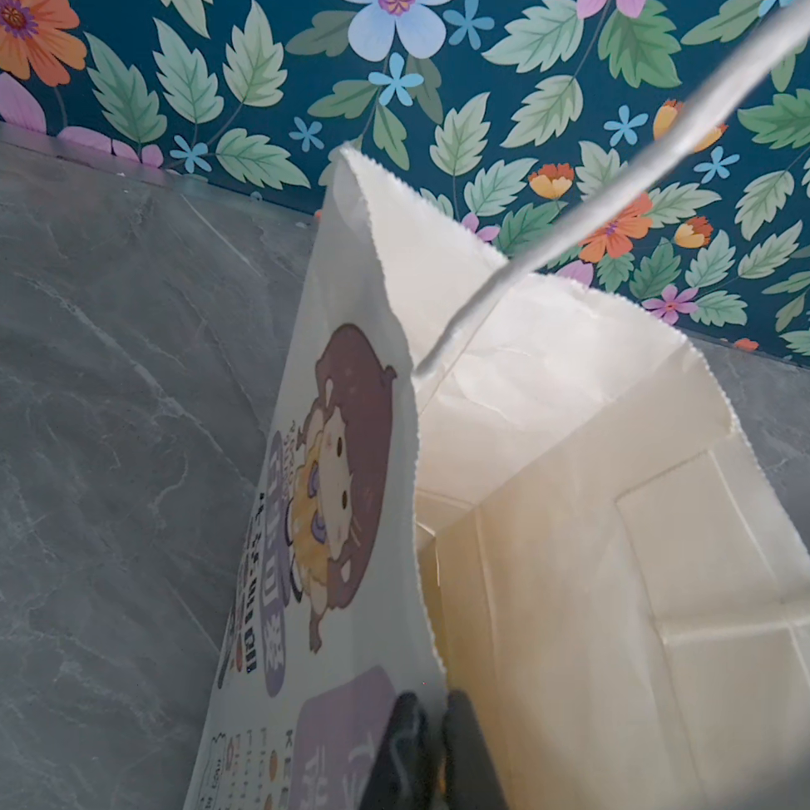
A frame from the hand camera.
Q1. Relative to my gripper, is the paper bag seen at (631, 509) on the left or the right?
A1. Right

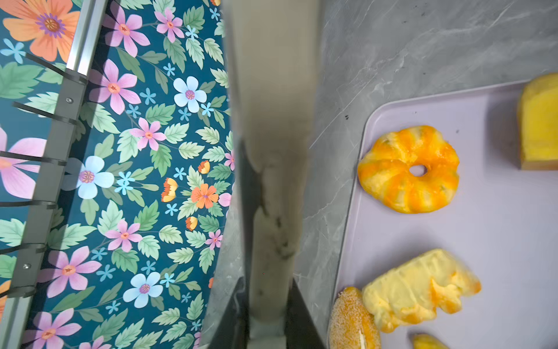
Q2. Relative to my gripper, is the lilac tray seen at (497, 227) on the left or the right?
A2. Right

